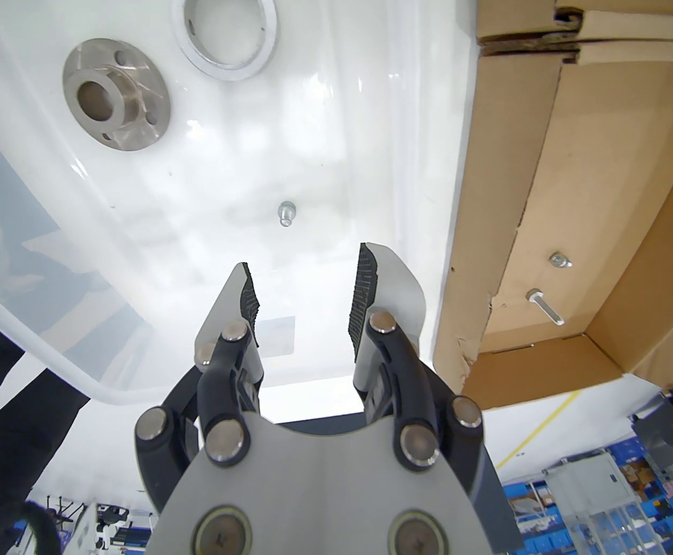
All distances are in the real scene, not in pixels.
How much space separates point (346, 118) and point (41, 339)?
0.210 meters

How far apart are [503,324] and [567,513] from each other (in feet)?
21.032

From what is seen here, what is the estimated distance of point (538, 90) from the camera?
0.100 metres

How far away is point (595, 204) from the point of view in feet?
0.671

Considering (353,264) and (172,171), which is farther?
(353,264)

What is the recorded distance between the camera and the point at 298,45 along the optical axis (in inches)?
4.86

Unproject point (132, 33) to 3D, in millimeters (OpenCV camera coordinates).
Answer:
(-103, -123, 111)

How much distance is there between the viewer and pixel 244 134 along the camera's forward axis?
0.149 metres

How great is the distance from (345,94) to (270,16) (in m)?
0.051

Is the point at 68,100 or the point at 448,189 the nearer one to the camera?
the point at 68,100

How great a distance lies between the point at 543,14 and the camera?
83mm

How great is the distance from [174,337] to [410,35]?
31.8 cm

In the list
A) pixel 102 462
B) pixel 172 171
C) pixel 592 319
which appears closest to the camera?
pixel 172 171

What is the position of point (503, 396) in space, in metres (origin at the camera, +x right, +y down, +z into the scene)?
(0.187, 0.134, 0.293)

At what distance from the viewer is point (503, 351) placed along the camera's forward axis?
0.333m

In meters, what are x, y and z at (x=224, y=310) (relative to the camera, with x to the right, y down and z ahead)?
(-0.044, 0.013, 0.097)

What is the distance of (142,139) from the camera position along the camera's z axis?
0.447ft

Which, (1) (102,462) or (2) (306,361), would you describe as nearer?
(2) (306,361)

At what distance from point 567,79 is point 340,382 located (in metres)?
0.365

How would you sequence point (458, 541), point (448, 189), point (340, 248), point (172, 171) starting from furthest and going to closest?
point (340, 248), point (448, 189), point (172, 171), point (458, 541)

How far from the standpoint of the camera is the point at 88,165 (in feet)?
0.487

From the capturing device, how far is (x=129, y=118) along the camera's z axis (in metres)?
0.120

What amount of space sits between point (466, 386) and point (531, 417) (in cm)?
314.8
